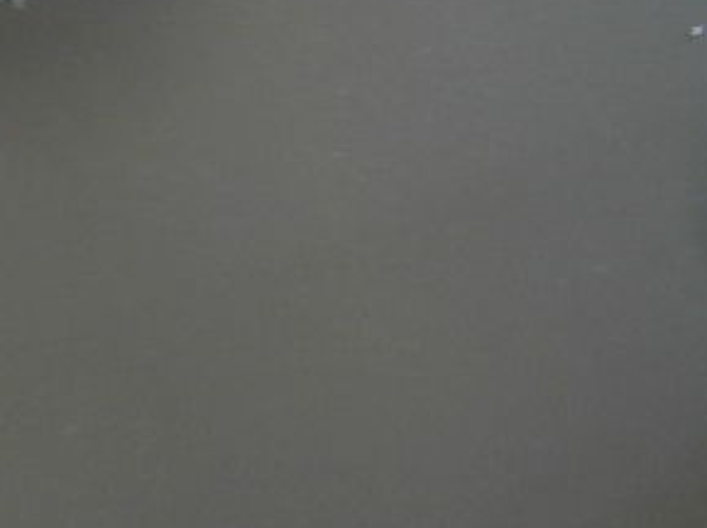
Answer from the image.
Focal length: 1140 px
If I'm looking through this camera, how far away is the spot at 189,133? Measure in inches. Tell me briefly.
I'd say 15.9 in.
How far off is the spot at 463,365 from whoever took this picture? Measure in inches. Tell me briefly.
Roughly 15.7 in.
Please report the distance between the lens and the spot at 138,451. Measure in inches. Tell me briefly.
Its depth is about 15.1 in.
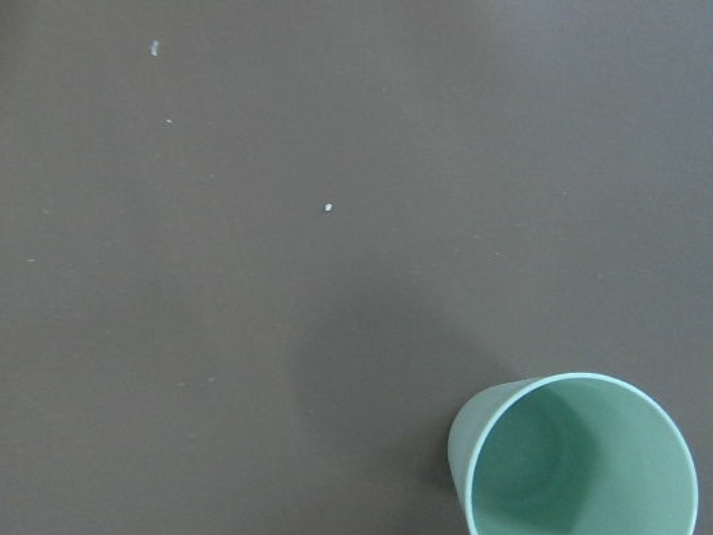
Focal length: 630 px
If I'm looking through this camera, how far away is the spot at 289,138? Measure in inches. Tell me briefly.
I'd say 11.7 in.
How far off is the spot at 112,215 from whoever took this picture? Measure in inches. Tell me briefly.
Roughly 11.4 in.
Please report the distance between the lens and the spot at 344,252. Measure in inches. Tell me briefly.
Its depth is about 11.5 in.
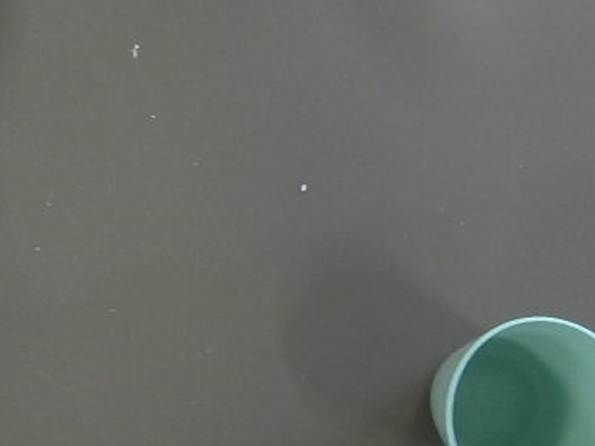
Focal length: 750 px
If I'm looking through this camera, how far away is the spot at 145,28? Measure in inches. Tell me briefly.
I'd say 15.4 in.
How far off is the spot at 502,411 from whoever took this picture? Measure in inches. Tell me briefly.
Roughly 14.3 in.
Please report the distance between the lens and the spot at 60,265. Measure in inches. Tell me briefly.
Its depth is about 14.6 in.
